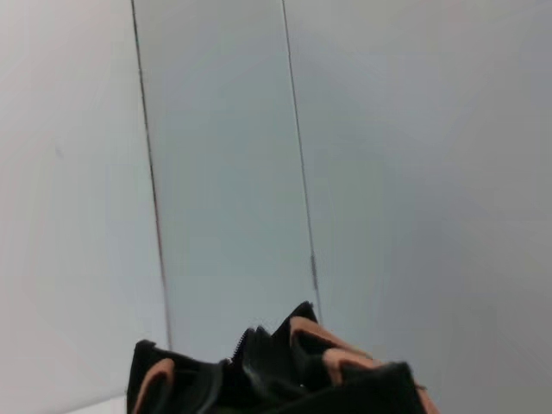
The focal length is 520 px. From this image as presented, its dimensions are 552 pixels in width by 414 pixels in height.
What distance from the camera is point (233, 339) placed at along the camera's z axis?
0.83 metres

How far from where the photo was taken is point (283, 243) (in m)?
0.72

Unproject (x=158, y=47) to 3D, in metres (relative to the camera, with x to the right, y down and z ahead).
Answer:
(-0.216, -0.280, 0.919)

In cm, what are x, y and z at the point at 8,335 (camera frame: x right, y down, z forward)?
(-41.0, 19.0, 79.0)

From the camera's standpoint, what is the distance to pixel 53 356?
83.4cm

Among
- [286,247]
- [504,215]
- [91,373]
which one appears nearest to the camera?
[504,215]

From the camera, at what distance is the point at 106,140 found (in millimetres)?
916

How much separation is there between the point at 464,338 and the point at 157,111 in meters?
0.66

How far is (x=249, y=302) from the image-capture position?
31.17 inches

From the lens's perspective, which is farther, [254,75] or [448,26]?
[254,75]

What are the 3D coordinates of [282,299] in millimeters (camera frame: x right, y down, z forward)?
(1, 129, 733)

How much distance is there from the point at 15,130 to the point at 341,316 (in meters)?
0.57

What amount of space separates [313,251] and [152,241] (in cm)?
40.4

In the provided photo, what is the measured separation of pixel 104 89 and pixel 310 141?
45.6 cm

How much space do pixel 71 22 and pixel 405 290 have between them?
707 mm

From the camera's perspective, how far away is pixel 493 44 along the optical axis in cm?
46.0

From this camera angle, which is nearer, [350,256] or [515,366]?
[515,366]

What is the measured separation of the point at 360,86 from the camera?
0.58 meters

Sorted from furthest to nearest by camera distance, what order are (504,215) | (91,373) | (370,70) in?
(91,373), (370,70), (504,215)

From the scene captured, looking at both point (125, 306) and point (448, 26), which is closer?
point (448, 26)

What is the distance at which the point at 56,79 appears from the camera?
0.86 meters

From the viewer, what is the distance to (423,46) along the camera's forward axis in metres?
0.51

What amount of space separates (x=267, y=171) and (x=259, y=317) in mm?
221
